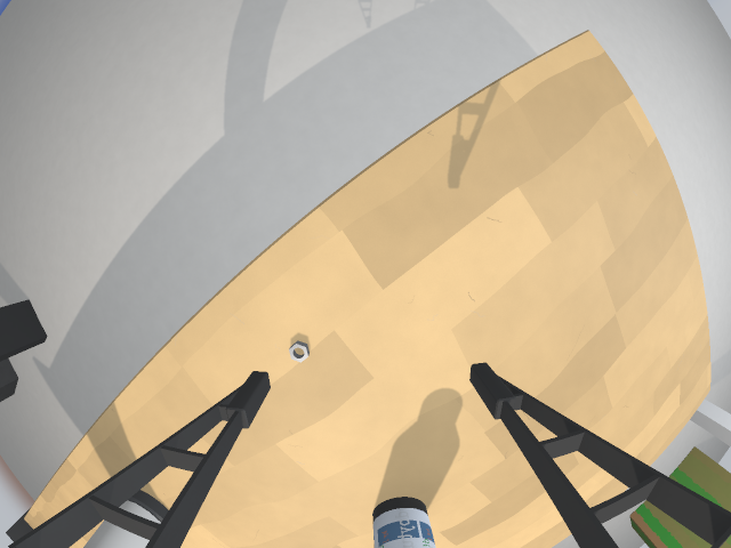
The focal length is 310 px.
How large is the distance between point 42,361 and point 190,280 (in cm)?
132.6

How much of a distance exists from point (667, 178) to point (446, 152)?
0.865ft

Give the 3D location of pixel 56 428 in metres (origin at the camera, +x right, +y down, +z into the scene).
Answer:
(-2.009, 1.006, 1.089)

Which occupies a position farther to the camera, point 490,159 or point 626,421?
point 626,421

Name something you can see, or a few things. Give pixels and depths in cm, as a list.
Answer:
- nut (295,354): 21.4 cm

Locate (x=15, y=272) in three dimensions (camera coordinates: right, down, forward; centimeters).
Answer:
(-203.3, -1.0, 94.8)

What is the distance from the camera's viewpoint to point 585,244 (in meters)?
0.211

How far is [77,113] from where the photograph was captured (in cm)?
85.8

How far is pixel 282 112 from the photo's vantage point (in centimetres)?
91.1

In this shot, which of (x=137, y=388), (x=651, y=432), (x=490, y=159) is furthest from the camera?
(x=651, y=432)

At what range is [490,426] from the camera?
23.1 cm

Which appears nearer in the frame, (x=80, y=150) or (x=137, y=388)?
(x=137, y=388)

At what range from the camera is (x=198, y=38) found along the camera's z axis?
2.782 feet

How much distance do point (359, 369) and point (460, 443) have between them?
0.386 ft

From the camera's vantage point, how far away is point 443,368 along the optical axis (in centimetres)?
22.1

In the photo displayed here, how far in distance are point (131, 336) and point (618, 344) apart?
1458 mm

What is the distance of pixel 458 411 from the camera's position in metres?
0.227

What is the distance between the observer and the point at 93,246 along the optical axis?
0.951 m
